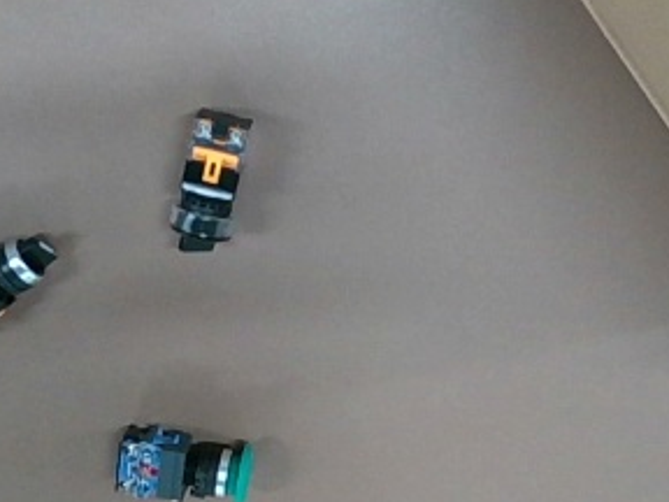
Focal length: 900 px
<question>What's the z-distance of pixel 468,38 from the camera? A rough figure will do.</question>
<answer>Approximately 49cm.</answer>
